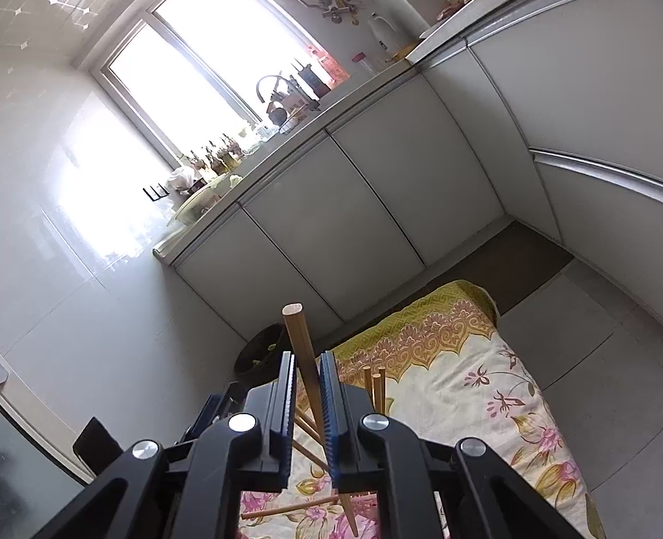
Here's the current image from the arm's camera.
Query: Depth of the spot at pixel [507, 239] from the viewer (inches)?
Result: 43.9 inches
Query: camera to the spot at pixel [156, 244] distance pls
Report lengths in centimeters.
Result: 116.4 centimeters
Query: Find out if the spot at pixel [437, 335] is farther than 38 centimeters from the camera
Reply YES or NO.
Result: YES
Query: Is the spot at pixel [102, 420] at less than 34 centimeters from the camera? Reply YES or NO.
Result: NO
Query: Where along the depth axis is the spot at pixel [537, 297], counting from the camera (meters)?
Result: 0.814 meters
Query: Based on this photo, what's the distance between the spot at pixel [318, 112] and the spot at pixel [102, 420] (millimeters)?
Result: 1445 millimeters
